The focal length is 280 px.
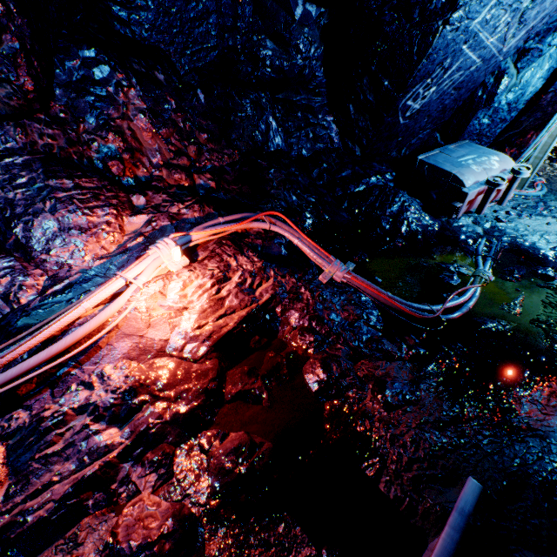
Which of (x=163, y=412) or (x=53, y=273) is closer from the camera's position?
(x=163, y=412)

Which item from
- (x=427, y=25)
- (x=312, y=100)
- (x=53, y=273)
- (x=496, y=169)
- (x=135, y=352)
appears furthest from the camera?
(x=496, y=169)

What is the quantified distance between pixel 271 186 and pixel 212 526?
11.8 ft

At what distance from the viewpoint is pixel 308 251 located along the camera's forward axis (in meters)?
3.32

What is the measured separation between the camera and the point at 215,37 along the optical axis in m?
3.19

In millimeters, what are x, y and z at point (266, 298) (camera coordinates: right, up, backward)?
(-122, -212, -2883)

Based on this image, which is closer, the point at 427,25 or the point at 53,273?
the point at 53,273

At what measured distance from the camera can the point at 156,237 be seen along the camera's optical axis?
304 cm

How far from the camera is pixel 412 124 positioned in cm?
507

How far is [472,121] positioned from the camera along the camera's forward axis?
5.14 metres

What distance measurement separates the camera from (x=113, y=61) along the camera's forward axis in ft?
9.53

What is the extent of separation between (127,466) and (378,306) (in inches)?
106

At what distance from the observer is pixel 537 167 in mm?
5074

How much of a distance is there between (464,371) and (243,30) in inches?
171

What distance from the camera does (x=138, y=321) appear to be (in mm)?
2418

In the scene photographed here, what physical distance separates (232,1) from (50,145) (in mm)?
2475

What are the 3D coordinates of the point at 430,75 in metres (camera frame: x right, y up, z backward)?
(2.23, 2.98, -4.09)

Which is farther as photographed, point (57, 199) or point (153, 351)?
point (57, 199)

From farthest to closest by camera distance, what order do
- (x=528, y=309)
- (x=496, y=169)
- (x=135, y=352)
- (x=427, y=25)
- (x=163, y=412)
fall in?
(x=496, y=169) → (x=427, y=25) → (x=528, y=309) → (x=135, y=352) → (x=163, y=412)

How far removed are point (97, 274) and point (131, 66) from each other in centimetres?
231

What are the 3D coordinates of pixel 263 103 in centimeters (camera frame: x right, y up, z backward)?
(-22, 251, -398)

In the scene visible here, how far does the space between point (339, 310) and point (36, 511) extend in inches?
104

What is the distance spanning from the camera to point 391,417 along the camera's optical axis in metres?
2.14
